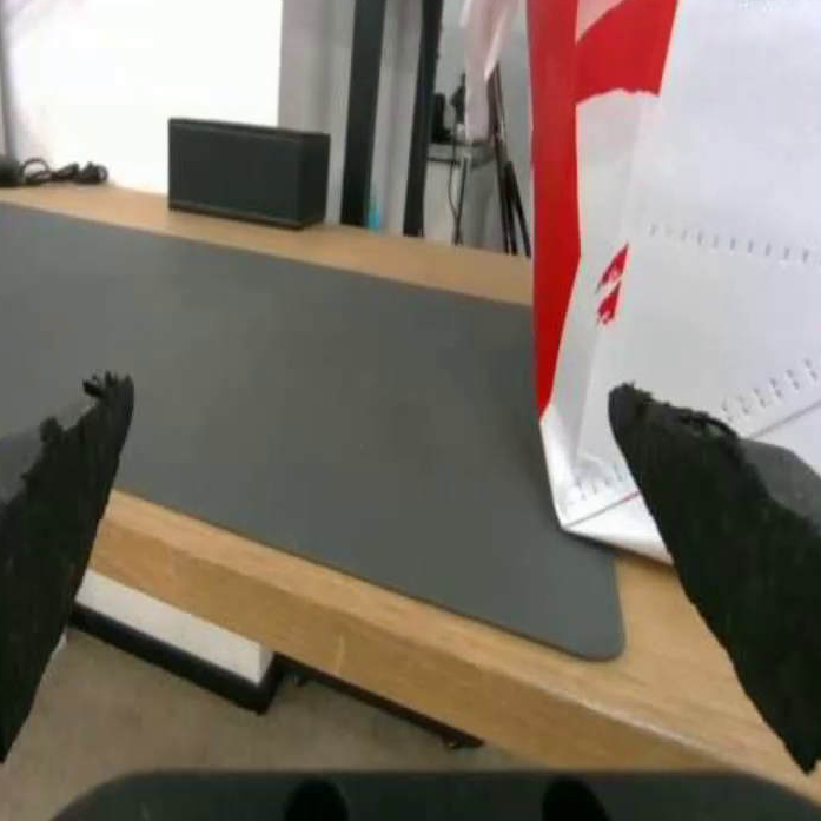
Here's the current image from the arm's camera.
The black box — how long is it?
224 millimeters

